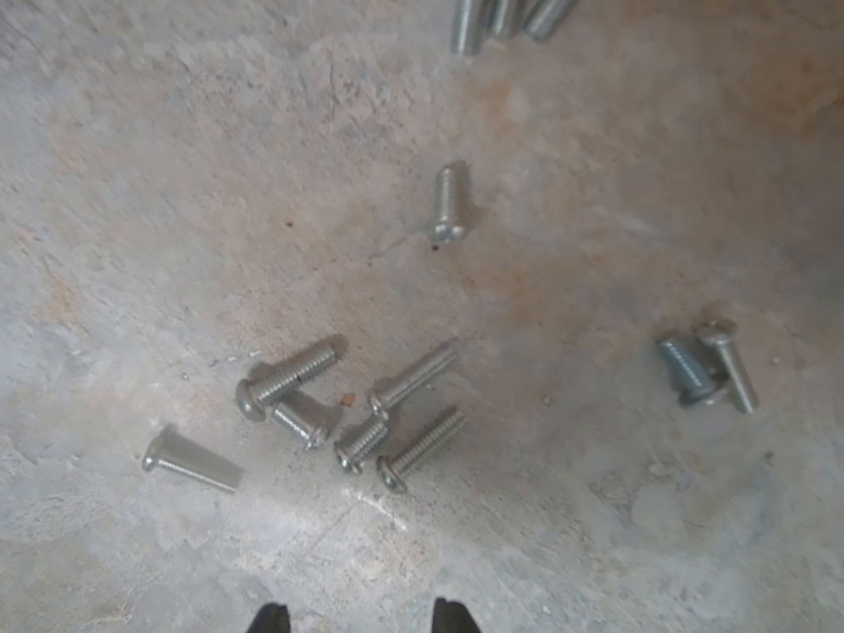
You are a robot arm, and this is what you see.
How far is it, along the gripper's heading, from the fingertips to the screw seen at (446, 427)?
3.7 cm
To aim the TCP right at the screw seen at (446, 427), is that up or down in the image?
Up
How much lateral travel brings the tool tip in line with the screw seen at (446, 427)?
1.9 cm right
